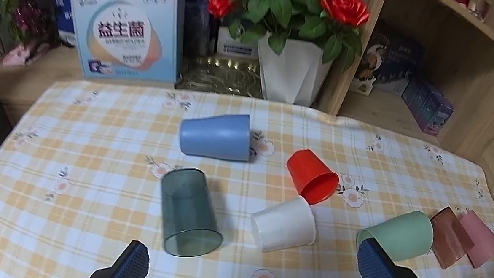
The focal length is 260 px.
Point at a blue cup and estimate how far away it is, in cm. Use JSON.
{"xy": [224, 138], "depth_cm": 37.7}
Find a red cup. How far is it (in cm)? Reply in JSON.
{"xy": [317, 187], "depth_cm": 40.0}
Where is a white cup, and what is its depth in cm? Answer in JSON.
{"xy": [282, 225], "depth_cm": 30.1}
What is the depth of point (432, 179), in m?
0.495
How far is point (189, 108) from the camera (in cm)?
49.5
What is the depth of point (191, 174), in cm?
31.7
